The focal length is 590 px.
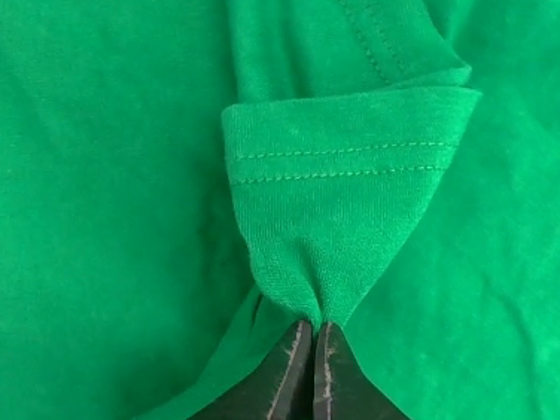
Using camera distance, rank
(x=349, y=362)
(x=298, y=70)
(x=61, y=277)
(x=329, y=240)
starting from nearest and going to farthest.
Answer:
(x=349, y=362) < (x=329, y=240) < (x=298, y=70) < (x=61, y=277)

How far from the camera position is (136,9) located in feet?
0.674

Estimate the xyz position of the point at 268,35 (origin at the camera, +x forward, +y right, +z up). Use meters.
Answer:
(0.191, -0.003, 0.054)

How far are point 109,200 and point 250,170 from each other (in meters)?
0.069

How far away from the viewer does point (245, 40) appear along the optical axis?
0.626 feet

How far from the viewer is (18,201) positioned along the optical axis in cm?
20.8

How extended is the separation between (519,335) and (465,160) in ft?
0.217

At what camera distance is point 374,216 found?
0.507 feet

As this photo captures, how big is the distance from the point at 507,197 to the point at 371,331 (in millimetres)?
68

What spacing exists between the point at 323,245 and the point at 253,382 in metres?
0.057

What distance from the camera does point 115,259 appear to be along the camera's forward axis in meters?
0.208

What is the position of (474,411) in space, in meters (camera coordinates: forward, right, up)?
(0.202, 0.071, -0.074)

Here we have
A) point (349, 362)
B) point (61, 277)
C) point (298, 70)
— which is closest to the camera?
point (349, 362)

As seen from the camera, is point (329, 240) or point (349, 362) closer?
point (349, 362)

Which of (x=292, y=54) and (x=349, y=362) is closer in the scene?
(x=349, y=362)

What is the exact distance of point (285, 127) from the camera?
163mm

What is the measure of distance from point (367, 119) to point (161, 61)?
80 millimetres

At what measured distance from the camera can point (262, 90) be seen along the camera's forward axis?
0.620 ft

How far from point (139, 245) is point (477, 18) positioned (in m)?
0.138

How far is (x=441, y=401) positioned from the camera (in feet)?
0.665

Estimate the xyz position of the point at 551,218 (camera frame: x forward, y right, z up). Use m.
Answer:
(0.200, 0.097, -0.003)

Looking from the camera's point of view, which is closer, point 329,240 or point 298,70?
point 329,240

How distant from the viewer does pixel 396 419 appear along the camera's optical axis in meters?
0.083
